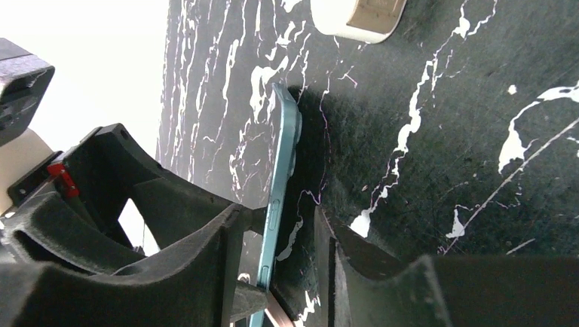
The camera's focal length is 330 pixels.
| the point at <282, 232> distance from viewpoint | 22 cm |
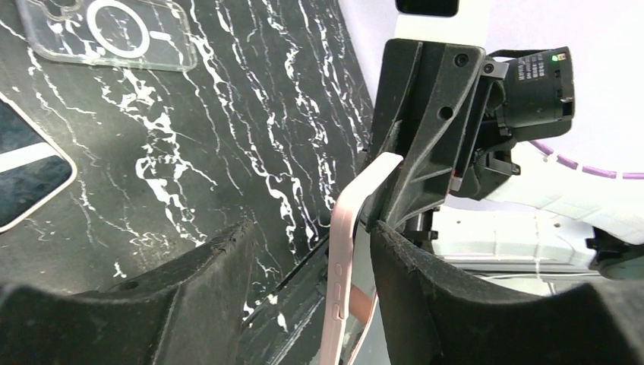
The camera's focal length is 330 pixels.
| the point at <170, 106> distance from viewpoint | 35 cm |
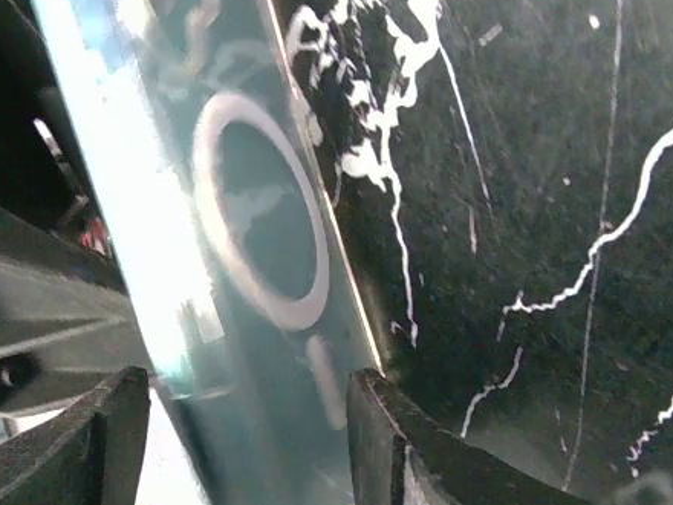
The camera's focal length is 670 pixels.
| the point at <61, 158> distance from viewpoint | 21 cm |
